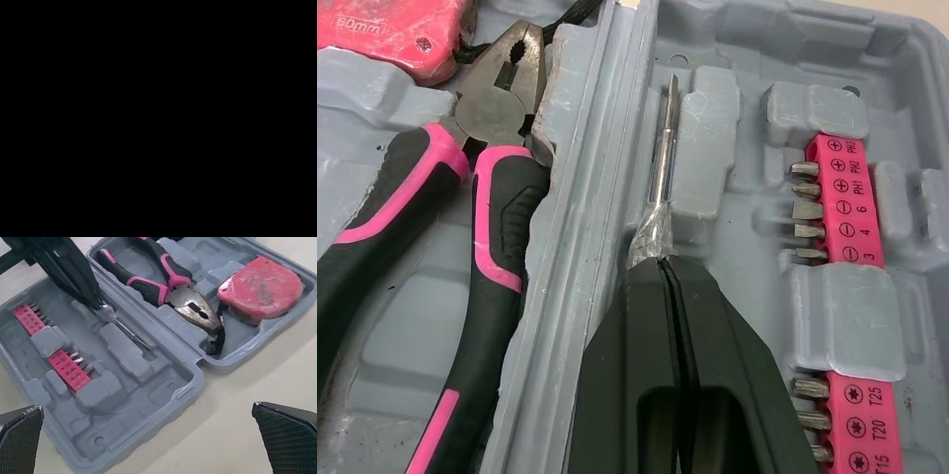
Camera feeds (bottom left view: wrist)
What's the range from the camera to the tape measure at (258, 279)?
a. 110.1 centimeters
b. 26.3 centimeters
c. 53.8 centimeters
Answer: b
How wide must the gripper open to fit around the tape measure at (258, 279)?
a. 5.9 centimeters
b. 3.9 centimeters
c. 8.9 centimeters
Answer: a
